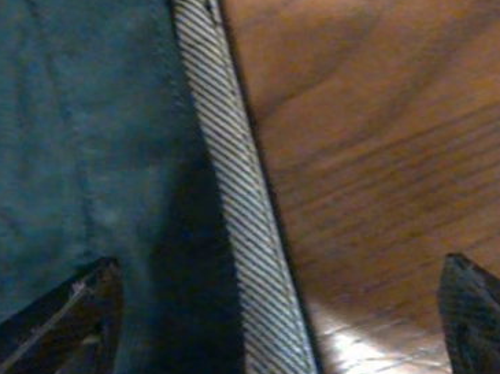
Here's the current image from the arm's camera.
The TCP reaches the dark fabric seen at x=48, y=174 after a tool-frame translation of 64 millimeters left, 9 millimeters up and 35 millimeters forward.
